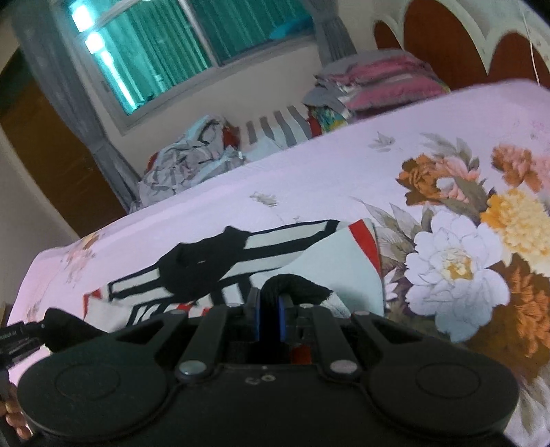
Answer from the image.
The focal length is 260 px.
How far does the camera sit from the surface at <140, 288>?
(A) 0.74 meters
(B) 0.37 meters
B
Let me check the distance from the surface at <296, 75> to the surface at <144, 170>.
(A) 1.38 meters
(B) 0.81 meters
A
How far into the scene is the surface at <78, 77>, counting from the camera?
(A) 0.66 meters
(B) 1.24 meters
B
